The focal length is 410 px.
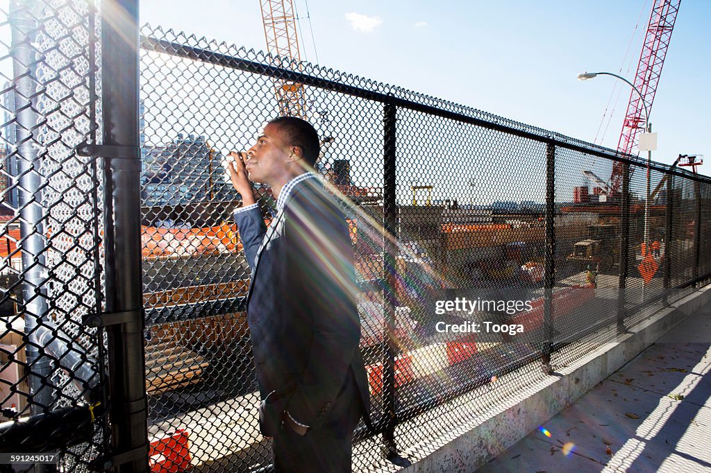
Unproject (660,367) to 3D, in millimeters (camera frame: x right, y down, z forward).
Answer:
(4396, 1895, 5949)

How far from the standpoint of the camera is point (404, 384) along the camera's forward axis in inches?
123

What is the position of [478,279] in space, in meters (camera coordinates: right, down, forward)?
(1.15, 0.41, 3.89)

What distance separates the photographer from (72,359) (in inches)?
71.6

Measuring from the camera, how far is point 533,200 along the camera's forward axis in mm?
4469

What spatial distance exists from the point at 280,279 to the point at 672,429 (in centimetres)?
469

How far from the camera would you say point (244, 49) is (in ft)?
7.13

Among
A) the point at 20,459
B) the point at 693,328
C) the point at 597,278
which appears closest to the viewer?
the point at 20,459

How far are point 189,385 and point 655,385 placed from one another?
5.76 m

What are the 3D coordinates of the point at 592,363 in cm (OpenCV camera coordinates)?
(297, 159, 517)

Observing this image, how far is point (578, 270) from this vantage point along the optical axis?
5332 mm

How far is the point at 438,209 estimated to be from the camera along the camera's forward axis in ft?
11.1

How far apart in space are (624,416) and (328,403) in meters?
4.27

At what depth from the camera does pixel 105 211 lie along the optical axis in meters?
1.48

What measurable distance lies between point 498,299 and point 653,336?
4470mm

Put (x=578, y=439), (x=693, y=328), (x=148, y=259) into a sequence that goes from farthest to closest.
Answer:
1. (x=693, y=328)
2. (x=578, y=439)
3. (x=148, y=259)

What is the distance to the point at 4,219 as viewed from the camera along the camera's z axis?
7.04 feet

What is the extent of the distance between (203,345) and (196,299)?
225mm

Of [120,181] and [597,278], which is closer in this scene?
[120,181]

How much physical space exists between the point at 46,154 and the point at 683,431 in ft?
18.5

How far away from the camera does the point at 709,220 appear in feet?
33.9

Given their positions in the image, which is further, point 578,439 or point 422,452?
point 578,439
